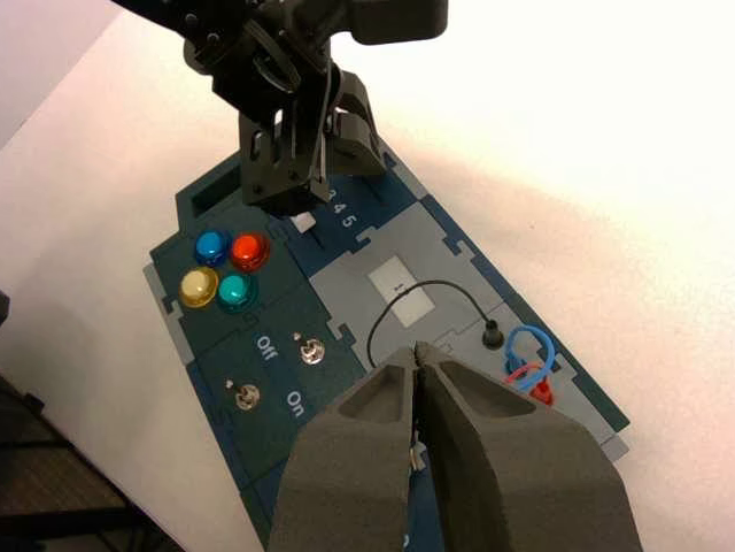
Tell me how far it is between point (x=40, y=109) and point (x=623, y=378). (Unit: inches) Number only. 30.5
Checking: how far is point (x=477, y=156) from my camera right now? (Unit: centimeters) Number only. 45.9
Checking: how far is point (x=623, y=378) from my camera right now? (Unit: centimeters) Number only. 35.4
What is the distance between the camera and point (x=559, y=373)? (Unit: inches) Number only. 11.3
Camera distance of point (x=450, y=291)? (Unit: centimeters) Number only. 32.5
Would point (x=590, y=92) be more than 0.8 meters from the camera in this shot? No
